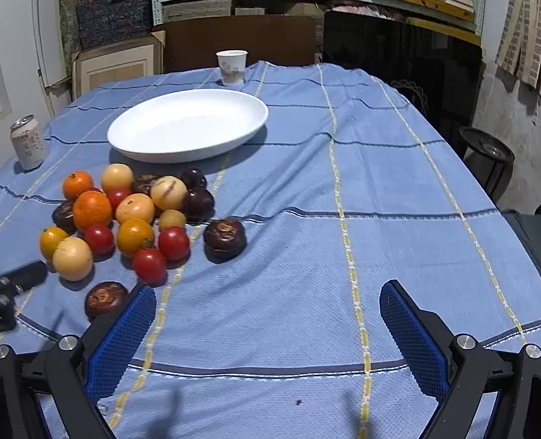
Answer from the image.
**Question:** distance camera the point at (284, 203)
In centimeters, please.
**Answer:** The camera is 29.9 centimeters from the point at (284, 203).

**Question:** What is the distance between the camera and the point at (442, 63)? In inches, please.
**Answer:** That's 45.5 inches.

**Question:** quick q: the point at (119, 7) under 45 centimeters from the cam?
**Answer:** No

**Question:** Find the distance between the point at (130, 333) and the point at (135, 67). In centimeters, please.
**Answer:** Roughly 162.2 centimeters.

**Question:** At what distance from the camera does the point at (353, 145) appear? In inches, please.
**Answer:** 15.7 inches, roughly.

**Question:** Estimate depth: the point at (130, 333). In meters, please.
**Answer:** Approximately 0.084 meters.

